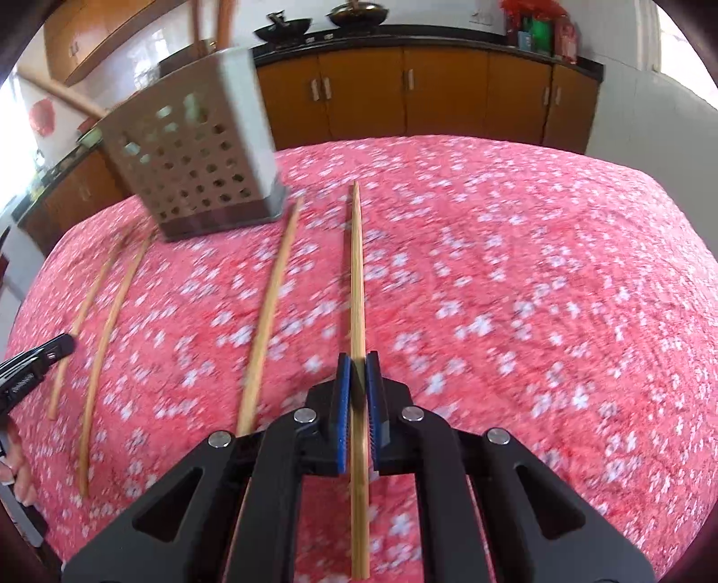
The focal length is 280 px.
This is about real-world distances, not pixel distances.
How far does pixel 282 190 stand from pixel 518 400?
0.23m

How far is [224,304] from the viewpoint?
0.16 metres

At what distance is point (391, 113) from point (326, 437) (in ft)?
4.57

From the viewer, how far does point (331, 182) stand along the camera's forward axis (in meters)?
0.24

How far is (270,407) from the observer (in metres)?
0.12

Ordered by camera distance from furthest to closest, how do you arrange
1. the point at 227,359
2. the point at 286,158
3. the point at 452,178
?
the point at 286,158, the point at 452,178, the point at 227,359

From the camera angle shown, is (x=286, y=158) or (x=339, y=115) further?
(x=339, y=115)

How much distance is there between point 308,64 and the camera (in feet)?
3.00

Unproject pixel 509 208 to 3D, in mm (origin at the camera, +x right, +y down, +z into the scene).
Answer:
(124, -69, 197)

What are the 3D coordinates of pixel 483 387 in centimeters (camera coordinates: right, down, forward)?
(5.8, 4.5, 11.5)

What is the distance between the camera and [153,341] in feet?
0.49

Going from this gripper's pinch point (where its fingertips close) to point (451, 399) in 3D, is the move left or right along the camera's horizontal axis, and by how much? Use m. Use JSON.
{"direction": "right", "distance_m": 0.041}

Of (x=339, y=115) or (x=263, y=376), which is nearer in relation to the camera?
(x=263, y=376)

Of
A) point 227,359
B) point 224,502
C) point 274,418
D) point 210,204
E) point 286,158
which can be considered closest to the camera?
point 224,502

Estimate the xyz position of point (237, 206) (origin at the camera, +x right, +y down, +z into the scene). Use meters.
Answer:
(-0.097, -0.068, 0.200)

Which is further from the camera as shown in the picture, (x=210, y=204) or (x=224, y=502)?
(x=210, y=204)

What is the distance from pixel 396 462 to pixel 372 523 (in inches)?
2.06

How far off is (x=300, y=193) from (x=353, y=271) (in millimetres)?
115

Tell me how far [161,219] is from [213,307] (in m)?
0.12

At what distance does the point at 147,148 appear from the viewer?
14.2 centimetres

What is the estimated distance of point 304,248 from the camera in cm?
18.7

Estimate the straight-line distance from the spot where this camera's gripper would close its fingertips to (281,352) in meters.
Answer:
0.04

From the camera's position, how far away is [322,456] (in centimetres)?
6.6

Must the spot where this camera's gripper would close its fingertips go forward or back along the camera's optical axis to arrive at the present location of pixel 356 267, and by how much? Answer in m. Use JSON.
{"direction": "forward", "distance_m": 0.036}

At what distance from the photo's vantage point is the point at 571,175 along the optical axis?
23.5 centimetres

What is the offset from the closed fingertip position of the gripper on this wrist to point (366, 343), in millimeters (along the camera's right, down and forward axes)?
(3, -10, 9)
